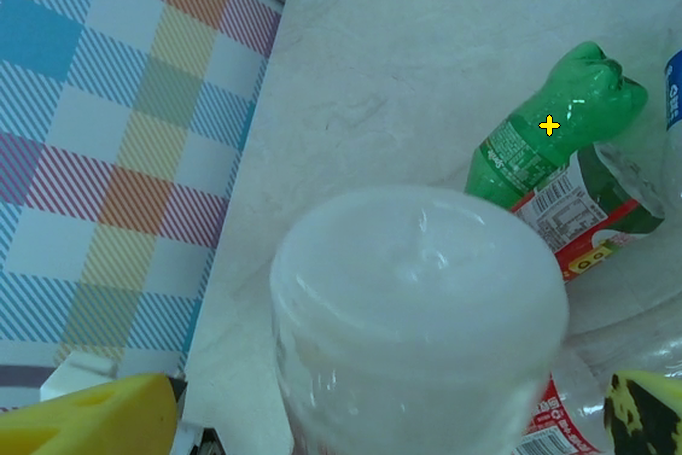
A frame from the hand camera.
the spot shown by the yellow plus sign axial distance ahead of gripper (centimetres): 23
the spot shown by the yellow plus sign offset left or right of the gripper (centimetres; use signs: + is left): -11
